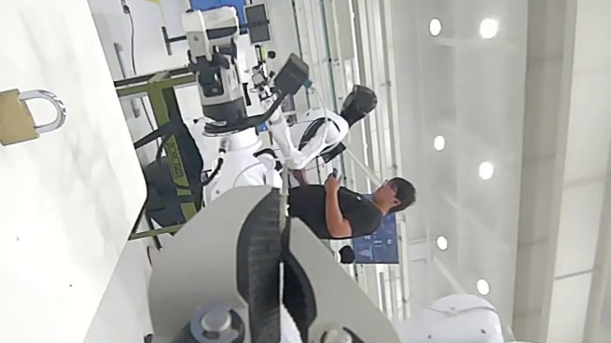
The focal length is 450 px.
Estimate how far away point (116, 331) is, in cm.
211.8
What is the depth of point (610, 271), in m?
3.74
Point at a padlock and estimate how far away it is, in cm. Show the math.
Location: (6, 110)
Opposite edges: (18, 91), (30, 140)
Size in the image = √((30 - 18)² + (140 - 91)²) = 50 px
Real size ≈ 4.2 cm
Depth = focal length · real size / size in the image = 450 · 4.2 / 50 = 37.8 cm
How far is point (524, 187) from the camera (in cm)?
434.9
